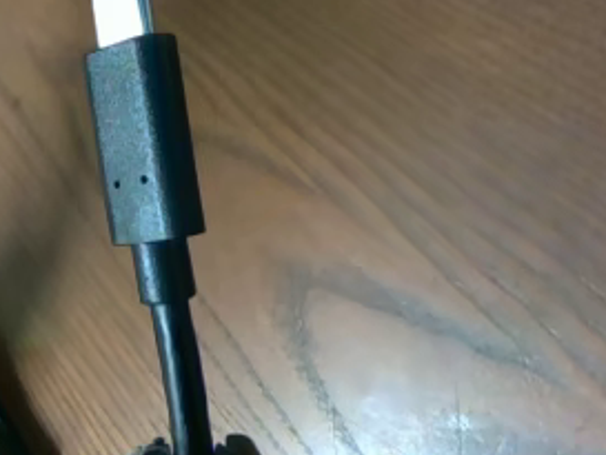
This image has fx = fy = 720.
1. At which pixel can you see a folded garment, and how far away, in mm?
Not found.
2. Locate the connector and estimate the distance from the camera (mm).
(147, 129), 86 mm
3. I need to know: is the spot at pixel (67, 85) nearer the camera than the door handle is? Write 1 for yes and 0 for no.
No door handle in view.
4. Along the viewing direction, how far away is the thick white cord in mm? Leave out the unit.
Not visible.
